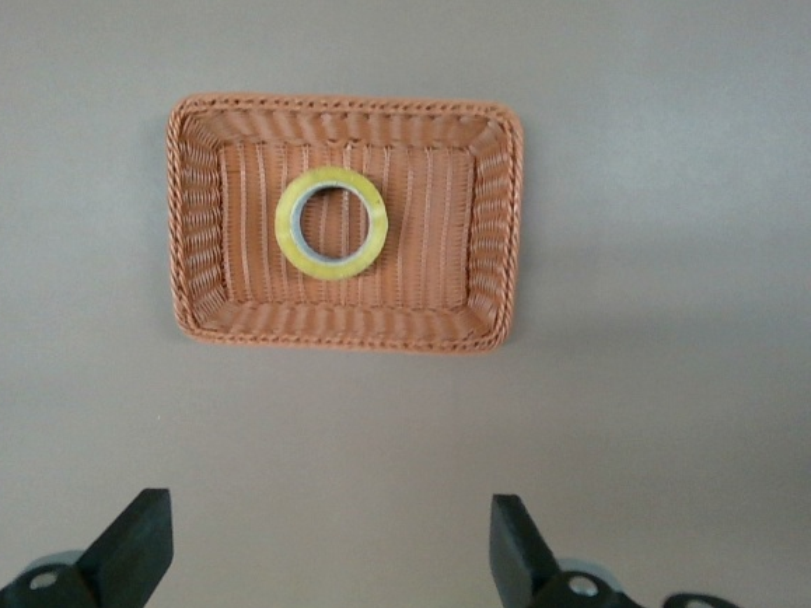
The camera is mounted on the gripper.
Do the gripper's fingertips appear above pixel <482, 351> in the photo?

no

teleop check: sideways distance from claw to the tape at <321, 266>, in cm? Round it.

4 centimetres to the left

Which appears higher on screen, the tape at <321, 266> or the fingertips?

the tape at <321, 266>

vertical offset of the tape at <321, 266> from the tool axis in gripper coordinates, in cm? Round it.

8 centimetres up

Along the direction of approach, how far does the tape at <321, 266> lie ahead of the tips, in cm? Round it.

40 centimetres

